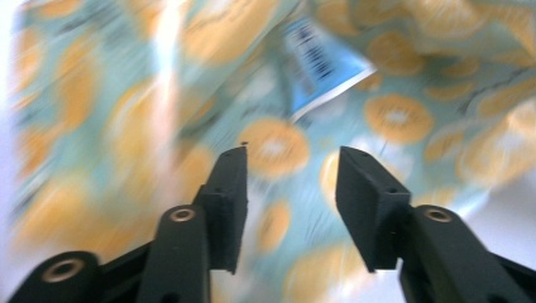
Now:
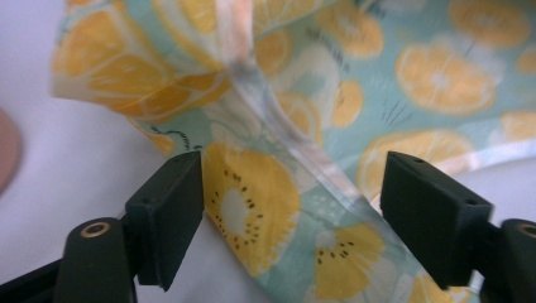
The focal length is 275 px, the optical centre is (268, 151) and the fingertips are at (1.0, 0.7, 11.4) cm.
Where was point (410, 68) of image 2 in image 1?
[332, 175]
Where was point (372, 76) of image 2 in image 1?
[300, 189]
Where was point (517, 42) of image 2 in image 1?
[423, 134]
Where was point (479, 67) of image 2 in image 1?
[392, 165]
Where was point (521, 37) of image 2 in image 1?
[426, 128]
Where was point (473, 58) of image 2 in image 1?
[387, 157]
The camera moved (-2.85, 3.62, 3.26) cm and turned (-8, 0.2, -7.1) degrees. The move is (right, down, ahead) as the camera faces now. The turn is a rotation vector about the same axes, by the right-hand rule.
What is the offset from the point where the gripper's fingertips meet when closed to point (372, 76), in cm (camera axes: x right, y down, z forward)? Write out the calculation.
Same point in image 1: (300, 189)
Lens distortion: small
With the camera's turn undone = (300, 189) rotated by (8, -0.2, 7.1) degrees = (296, 154)
Shift in y = 154 − 76 = 78 px
Pixels from centre = 154 − 151 = 3 px
Depth = (focal length × move down − pixels from centre × move ahead) / shift = (275 × 3.62 − 3 × 3.26) / 78 = (995.5 − 9.78) / 78 = 985.72 / 78 = 12.6 cm
Right of the camera = (x − centre x) × depth / focal length = (372 − 268) × 12.6 / 275 = 4.8 cm
Down from the camera = (y − centre y) × depth / focal length = (76 − 151) × 12.6 / 275 = -3.4 cm
Offset = (right, down, depth) − fingertips = (4.8, -3.4, 12.6) − (1.0, 0.7, 11.4) = (3.8, -4.1, 1.2) cm
If I closed now, would that point be between the fingertips? no
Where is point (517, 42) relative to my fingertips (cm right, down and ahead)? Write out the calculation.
Same point in image 1: (423, 134)
Lens distortion: small
With the camera's turn undone = (423, 134) rotated by (8, -0.2, 7.1) degrees = (427, 115)
Shift in x = 427 − 517 = -90 px
Pixels from centre = 427 − 268 = 159 px
Depth = (focal length × move right − pixels from centre × move ahead) / shift = (275 × (-2.85) − 159 × 3.26) / (-90) = (-783.75 − 518.34) / (-90) = -1302.09 / (-90) = 14.5 cm
Right of the camera ≈ 13.3 cm
Down from the camera ≈ -5.8 cm
Offset = (right, down, depth) − fingertips = (13.3, -5.8, 14.5) − (1.0, 0.7, 11.4) = (12.3, -6.5, 3.1) cm
If I closed now, would that point be between the fingertips? no
